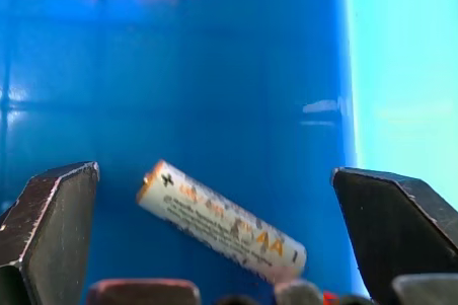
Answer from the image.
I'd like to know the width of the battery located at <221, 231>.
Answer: 1.3 centimeters, roughly.
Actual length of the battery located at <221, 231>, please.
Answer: I'd put the battery located at <221, 231> at 5.1 centimeters.
